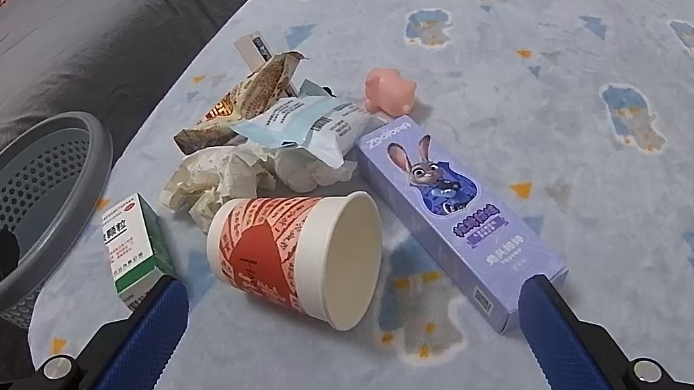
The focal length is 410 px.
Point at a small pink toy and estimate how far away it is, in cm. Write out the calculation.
Pixel: (390, 92)
Endpoints: (366, 90), (414, 95)
Span in pixels = √((414 − 366)² + (95 − 90)²) = 48 px
Actual span ≈ 3.9 cm
Distance = focal length × actual span ÷ span in pixels = 410 × 3.9 ÷ 48 = 33.3 cm
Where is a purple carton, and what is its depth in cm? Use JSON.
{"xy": [469, 231], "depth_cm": 21.8}
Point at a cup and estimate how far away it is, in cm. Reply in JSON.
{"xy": [308, 256], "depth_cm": 18.5}
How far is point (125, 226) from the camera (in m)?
0.260
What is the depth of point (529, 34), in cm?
39.5
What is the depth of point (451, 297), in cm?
22.8
